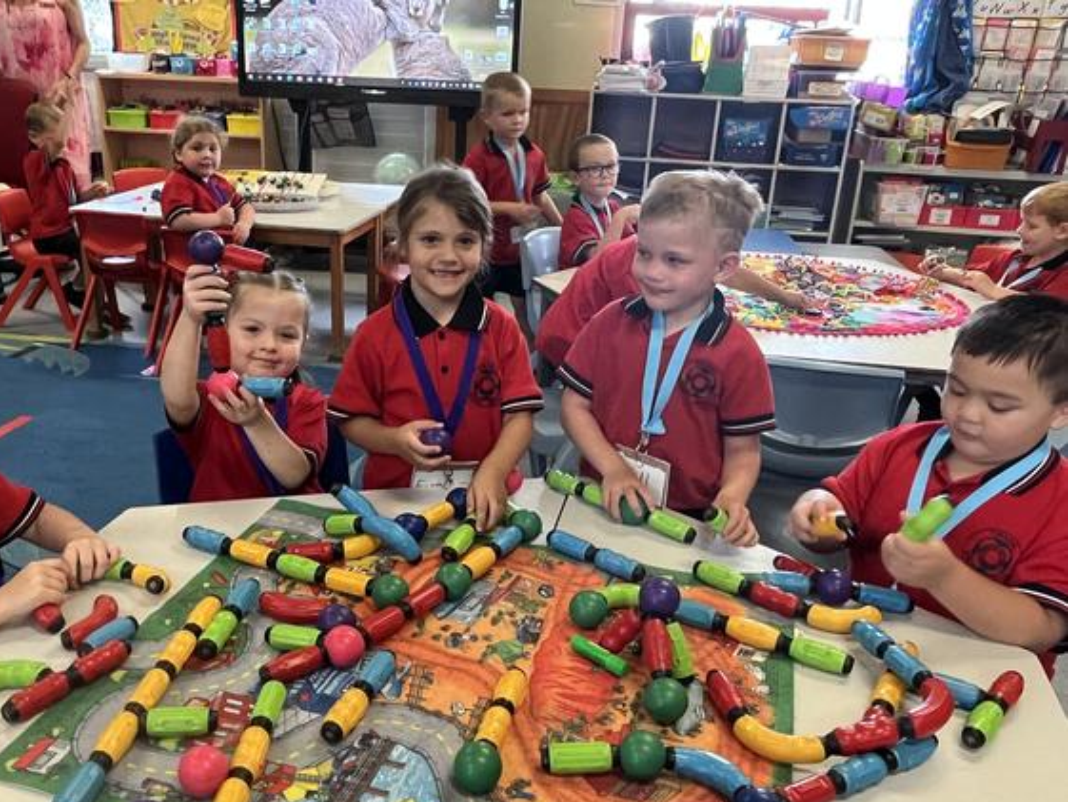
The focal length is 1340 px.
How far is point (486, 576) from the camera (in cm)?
187.0
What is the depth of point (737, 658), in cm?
172.9
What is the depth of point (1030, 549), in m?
1.865
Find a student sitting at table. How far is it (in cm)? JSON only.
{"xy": [676, 362], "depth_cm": 222.1}
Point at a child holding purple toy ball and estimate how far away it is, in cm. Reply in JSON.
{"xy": [440, 360], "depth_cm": 231.9}
